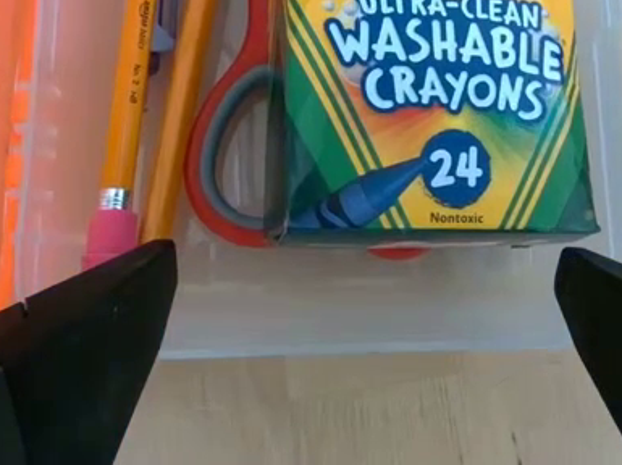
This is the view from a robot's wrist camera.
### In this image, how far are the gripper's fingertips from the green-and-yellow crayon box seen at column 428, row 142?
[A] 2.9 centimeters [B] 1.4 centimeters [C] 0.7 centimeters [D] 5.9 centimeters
[A]

